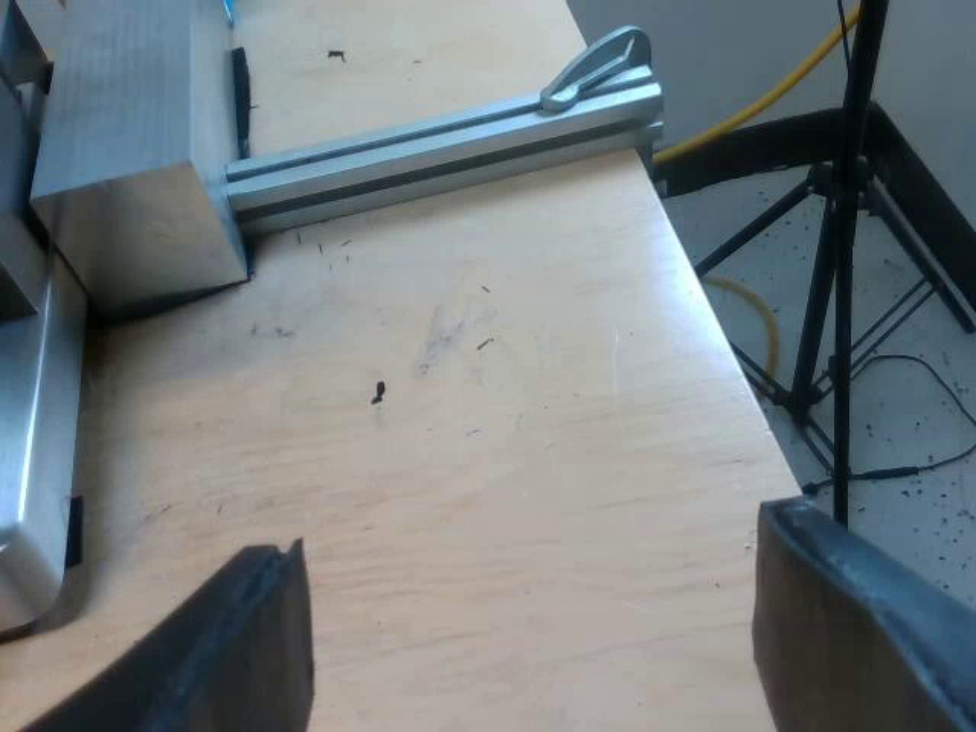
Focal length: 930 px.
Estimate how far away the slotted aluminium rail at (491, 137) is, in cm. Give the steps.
True size ~ 23.9 cm
Endpoints: (243, 224), (656, 80)
Apparent size = sqrt((656 - 243)**2 + (224 - 80)**2) = 437 px
Distance = focal length * true size / apparent size = 930 * 23.9 / 437 = 50.9 cm
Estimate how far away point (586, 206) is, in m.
0.501
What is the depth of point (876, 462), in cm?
125.6
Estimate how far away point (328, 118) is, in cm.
58.0
